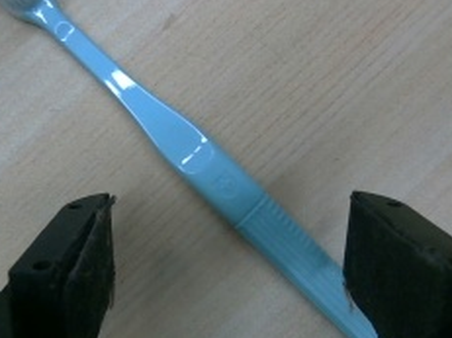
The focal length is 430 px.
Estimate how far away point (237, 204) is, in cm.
11.3
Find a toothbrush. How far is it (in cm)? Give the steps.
Pixel: (263, 213)
Edges: (178, 172), (211, 139)
Size in the image = √((211 - 178)² + (172 - 139)²) = 47 px
Physical size ≈ 1.2 cm
Distance = focal length · physical size / size in the image = 430 · 1.2 / 47 = 11.0 cm
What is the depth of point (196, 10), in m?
0.116
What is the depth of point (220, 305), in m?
0.120
